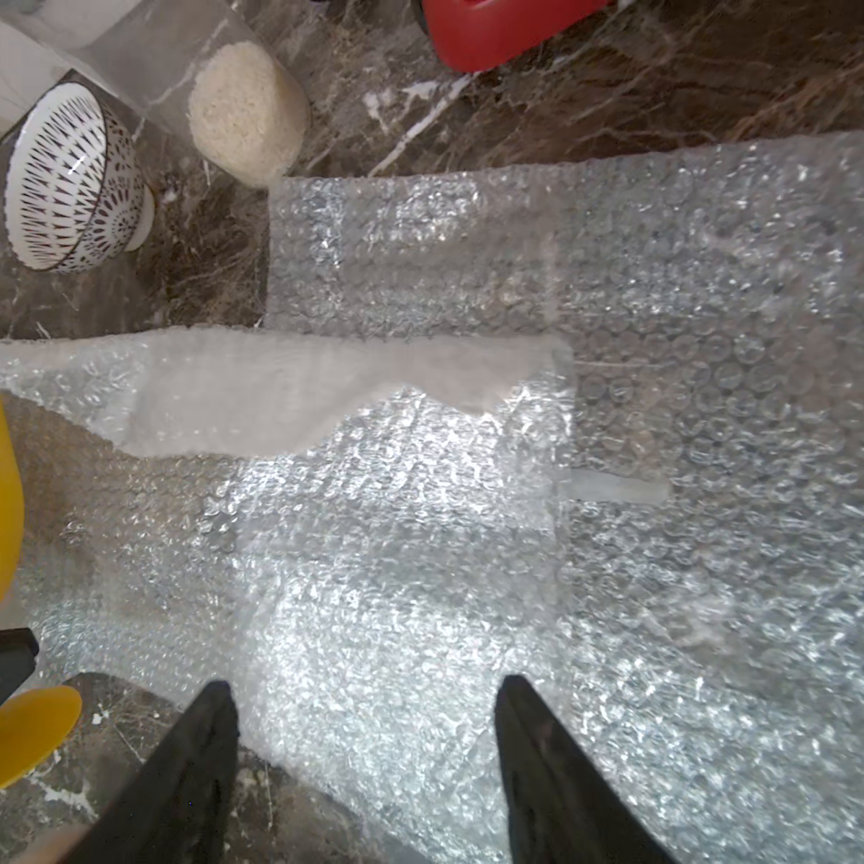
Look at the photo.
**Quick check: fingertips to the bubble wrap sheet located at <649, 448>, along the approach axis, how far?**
roughly 4.3 inches

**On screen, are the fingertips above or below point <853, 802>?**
above

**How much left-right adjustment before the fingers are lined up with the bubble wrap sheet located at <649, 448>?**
right: 4.5 inches

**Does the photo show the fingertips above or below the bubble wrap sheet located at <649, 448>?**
below

